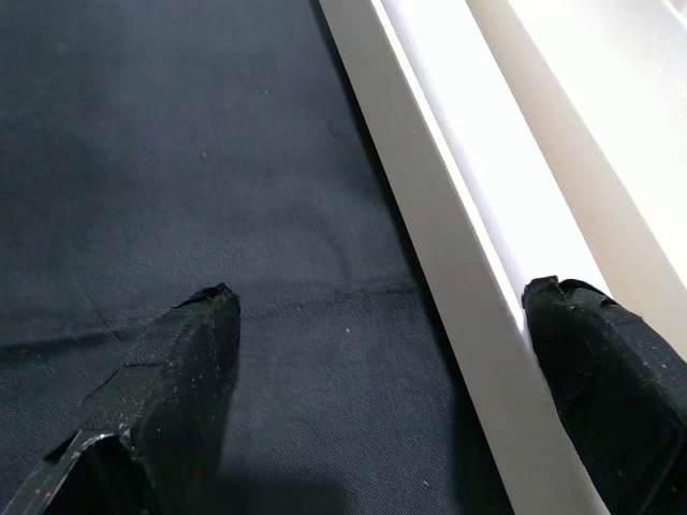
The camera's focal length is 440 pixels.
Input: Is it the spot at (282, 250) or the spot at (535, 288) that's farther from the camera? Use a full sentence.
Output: As for the spot at (282, 250) and the spot at (535, 288), the farther away is the spot at (282, 250).
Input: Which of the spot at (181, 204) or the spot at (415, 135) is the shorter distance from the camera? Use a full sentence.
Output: From the camera's viewpoint, the closer of the spot at (181, 204) and the spot at (415, 135) is the spot at (415, 135).
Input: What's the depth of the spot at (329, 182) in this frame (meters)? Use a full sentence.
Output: The depth of the spot at (329, 182) is 0.152 metres.
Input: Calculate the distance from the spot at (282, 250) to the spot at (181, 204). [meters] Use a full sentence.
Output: Going straight from the spot at (282, 250) to the spot at (181, 204) covers 0.036 metres.
